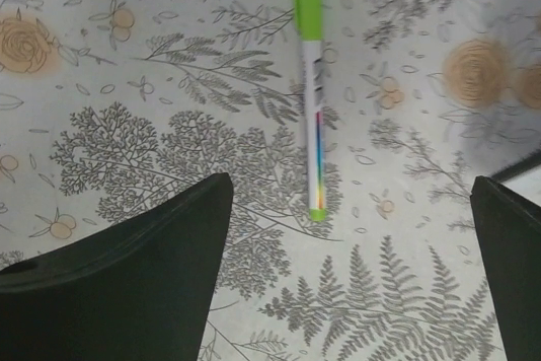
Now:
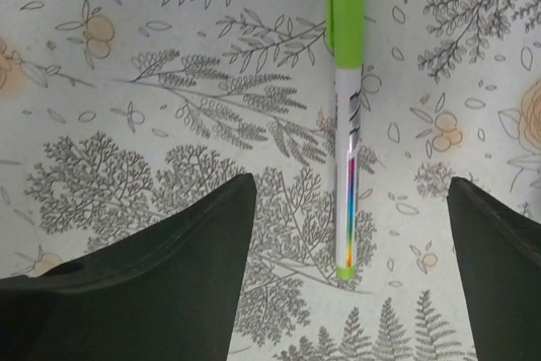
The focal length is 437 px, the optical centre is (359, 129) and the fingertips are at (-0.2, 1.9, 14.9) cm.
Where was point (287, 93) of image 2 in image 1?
[266, 65]
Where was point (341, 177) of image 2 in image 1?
[310, 130]
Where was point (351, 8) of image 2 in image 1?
out of view
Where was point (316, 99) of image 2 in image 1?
[288, 69]
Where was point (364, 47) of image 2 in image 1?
[322, 27]
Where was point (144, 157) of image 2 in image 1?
[152, 122]
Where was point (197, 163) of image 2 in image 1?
[194, 126]
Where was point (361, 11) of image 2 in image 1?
[319, 0]
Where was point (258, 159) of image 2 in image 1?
[244, 121]
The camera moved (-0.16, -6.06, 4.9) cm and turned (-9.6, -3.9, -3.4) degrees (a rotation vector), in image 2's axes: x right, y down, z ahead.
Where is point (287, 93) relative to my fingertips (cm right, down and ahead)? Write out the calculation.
Same point in image 1: (266, 65)
Lens distortion: small
Without the rotation = (266, 65) rotated by (9.6, 3.9, 3.4) degrees = (300, -16)
Disparity in y = -16 - 93 = -109 px
Pixels from centre = -16 - 129 = -145 px
Depth = (focal length * move down - pixels from centre * move ahead) / disparity = (437 * (-6.06) - (-145) * 4.9) / (-109) = (-2648.22 - (-710.5)) / (-109) = -1937.72 / (-109) = 17.8 cm
Right of the camera = (x - centre x) * depth / focal length = (287 - 359) * 17.8 / 437 = -2.9 cm
Down from the camera = (y - centre y) * depth / focal length = (93 - 129) * 17.8 / 437 = -1.5 cm
From the fingertips = (right, down, depth) - fingertips = (-2.9, -1.5, 17.8) - (-0.2, 1.9, 14.9) = (-2.7, -3.4, 2.9) cm
Between the fingers? no
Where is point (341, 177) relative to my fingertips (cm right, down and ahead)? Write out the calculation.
Same point in image 1: (310, 130)
Lens distortion: small
Without the rotation = (310, 130) rotated by (9.6, 3.9, 3.4) degrees = (342, 54)
Disparity in y = 54 - 177 = -123 px
Pixels from centre = 54 - 129 = -75 px
Depth = (focal length * move down - pixels from centre * move ahead) / disparity = (437 * (-6.06) - (-75) * 4.9) / (-123) = (-2648.22 - (-367.5)) / (-123) = -2280.72 / (-123) = 18.5 cm
Right of the camera = (x - centre x) * depth / focal length = (341 - 359) * 18.5 / 437 = -0.8 cm
Down from the camera = (y - centre y) * depth / focal length = (177 - 129) * 18.5 / 437 = 2.0 cm
From the fingertips = (right, down, depth) - fingertips = (-0.8, 2.0, 18.5) - (-0.2, 1.9, 14.9) = (-0.6, 0.1, 3.6) cm
Between the fingers? no
